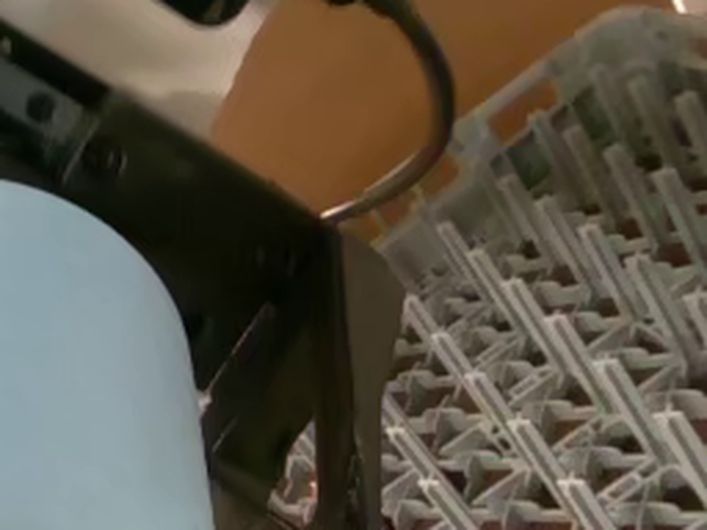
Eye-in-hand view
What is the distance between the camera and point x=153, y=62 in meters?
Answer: 0.176 meters
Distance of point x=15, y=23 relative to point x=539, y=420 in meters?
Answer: 0.451 meters
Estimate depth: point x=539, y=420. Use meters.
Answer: 0.560 meters
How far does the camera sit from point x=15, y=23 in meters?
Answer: 0.170 meters
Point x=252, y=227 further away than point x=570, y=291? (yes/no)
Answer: no
